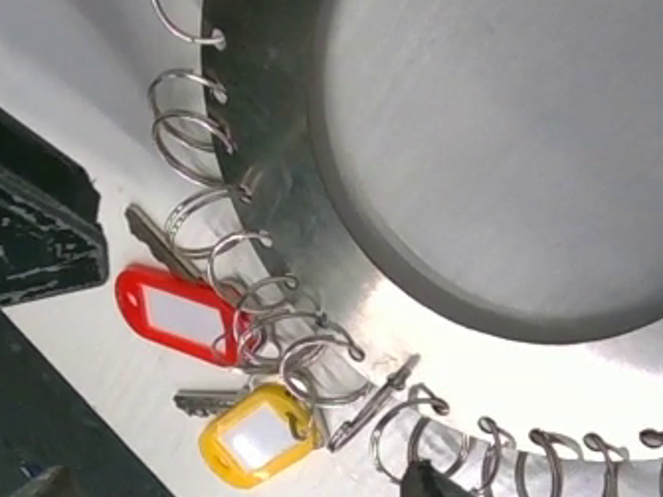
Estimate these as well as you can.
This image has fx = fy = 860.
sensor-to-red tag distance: 0.232 m.
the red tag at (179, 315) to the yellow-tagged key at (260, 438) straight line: 0.040 m.
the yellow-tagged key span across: 0.022 m.
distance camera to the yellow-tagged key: 0.235 m.
